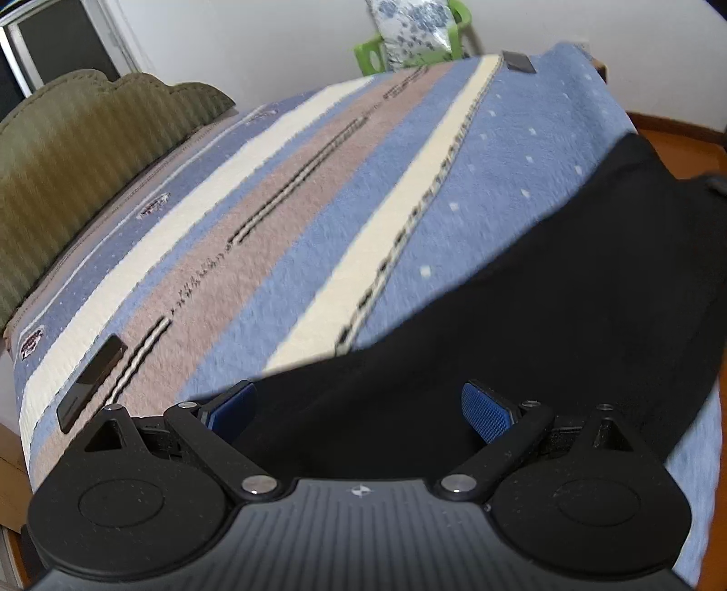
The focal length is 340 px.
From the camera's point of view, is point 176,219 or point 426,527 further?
point 176,219

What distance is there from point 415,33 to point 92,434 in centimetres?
169.2

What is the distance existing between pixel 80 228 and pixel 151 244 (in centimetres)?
112.2

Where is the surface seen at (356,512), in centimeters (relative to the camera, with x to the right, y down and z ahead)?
(-0.1, 3.8, 5.3)

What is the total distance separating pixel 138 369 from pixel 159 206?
658 millimetres

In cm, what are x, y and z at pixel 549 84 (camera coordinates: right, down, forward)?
(38.3, -44.5, 50.4)

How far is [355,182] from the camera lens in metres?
0.445

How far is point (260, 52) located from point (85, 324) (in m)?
2.069

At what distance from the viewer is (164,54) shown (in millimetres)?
1342

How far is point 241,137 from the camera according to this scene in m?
0.967

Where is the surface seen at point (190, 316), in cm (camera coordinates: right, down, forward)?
(-19.8, 1.6, 35.8)

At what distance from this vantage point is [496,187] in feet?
1.068

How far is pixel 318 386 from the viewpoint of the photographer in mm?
220

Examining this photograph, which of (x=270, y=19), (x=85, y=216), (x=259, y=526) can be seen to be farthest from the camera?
(x=270, y=19)

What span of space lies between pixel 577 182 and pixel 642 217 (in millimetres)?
153

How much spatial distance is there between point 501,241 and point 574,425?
21.5 centimetres

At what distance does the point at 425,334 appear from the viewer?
8.53 inches

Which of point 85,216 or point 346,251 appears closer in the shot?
point 346,251

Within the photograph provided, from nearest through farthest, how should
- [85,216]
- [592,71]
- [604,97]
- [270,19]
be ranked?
[604,97] → [592,71] → [85,216] → [270,19]

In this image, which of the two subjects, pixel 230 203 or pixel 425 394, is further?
pixel 230 203

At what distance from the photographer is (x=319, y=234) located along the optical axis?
0.380 m

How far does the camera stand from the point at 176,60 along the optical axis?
1421 millimetres

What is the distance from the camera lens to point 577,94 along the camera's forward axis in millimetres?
357
